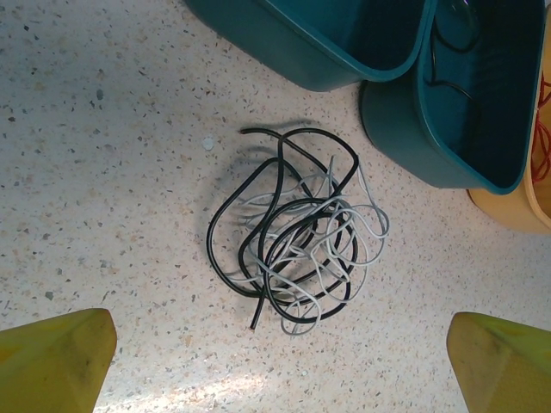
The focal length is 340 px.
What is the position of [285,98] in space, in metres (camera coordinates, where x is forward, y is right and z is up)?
(0.240, 0.007, 0.077)

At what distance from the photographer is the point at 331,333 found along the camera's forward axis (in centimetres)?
25.5

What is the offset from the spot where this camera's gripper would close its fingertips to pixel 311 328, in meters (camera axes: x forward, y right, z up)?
(0.131, 0.023, -0.048)

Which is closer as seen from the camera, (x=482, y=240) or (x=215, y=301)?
(x=215, y=301)

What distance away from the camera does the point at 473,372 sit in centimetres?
8.2

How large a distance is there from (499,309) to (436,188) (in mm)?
186

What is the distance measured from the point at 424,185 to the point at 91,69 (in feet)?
0.946

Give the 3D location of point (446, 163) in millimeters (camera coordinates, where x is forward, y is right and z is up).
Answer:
(245, 126, 32)

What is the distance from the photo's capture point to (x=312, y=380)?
0.244 metres

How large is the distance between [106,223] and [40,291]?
4.3cm

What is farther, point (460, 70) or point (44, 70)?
point (460, 70)

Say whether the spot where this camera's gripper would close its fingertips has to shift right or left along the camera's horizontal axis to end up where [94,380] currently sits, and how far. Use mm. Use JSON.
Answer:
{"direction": "left", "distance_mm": 48}

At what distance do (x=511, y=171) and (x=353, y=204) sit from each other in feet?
0.493

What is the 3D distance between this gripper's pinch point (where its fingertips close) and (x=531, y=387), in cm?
5.6

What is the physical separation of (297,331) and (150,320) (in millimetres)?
104

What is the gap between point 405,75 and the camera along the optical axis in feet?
0.749

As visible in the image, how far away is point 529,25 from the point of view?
0.336 meters

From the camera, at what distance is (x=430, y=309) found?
323 mm

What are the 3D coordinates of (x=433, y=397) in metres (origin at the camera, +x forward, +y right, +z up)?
(0.321, 0.153, -0.186)

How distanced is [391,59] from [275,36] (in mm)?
84

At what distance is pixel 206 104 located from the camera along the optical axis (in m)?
0.208

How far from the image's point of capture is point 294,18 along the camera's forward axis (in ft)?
0.539

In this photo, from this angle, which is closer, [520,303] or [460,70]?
[460,70]

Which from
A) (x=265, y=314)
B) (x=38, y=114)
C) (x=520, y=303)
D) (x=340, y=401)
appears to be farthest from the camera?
(x=520, y=303)

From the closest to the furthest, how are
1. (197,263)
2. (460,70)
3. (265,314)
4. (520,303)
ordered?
(197,263) < (265,314) < (460,70) < (520,303)

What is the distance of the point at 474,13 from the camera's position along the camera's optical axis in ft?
1.204

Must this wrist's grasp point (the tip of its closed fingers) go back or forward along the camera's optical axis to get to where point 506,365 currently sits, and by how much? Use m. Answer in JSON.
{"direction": "back", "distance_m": 0.023}
